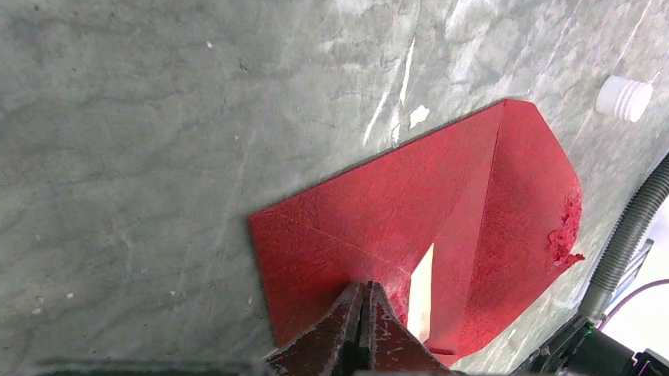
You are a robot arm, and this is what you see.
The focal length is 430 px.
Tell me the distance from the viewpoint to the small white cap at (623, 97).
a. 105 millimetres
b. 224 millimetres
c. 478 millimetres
b
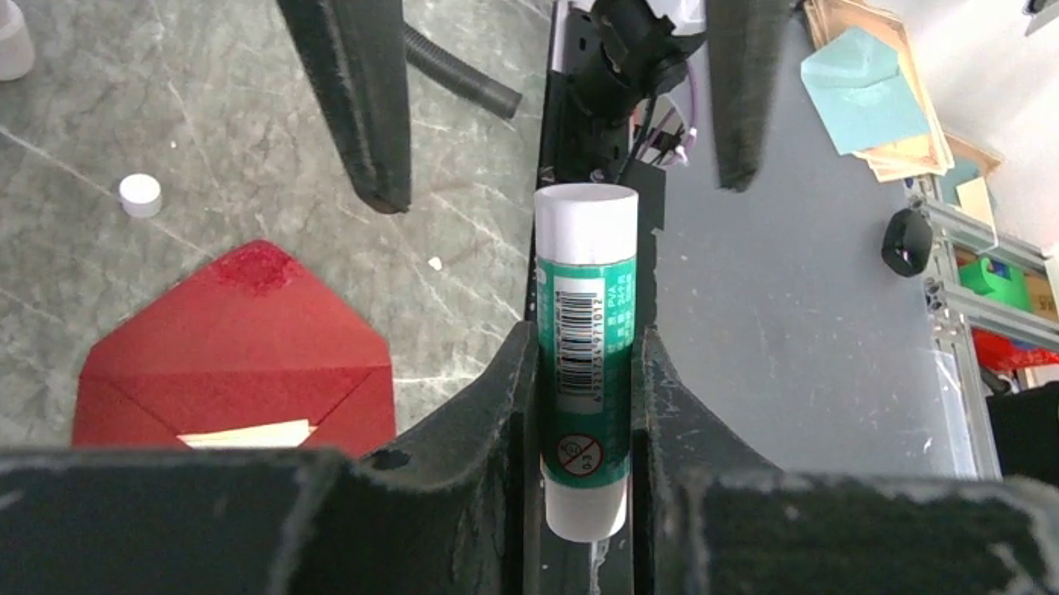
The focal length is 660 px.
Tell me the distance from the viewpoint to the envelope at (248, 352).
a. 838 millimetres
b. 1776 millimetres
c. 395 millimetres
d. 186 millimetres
c
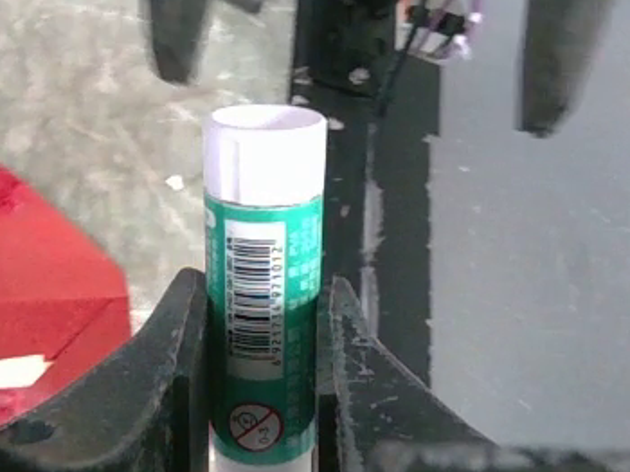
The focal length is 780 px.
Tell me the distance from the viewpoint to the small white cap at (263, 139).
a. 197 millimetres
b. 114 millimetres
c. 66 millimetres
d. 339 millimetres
b
